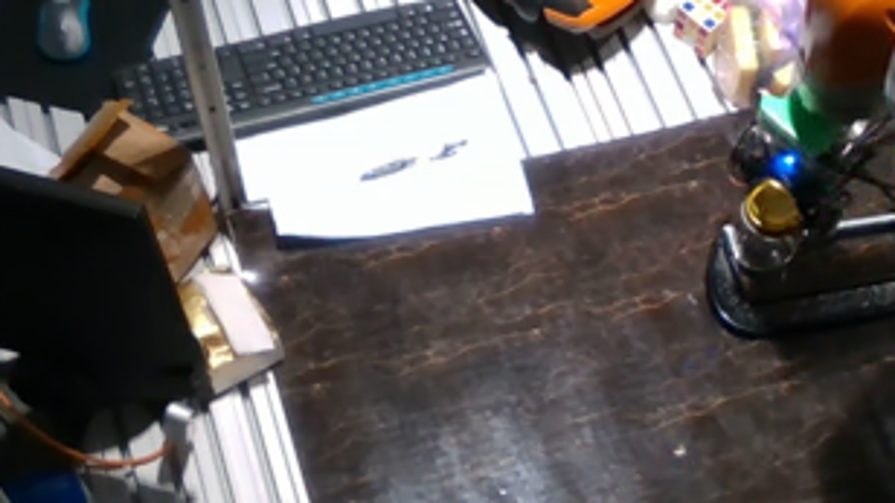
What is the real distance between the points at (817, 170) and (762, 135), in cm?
9.5
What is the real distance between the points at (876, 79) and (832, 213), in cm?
24.4
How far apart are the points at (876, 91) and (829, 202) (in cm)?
21.9
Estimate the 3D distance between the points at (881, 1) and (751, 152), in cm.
37.9
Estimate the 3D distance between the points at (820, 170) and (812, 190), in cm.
4.9
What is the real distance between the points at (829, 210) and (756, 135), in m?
0.119
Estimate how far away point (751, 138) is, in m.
1.471
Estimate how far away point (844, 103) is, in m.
1.269
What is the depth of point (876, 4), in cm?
114.2
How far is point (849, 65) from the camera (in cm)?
120.6
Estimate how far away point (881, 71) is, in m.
1.204
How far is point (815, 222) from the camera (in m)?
1.488
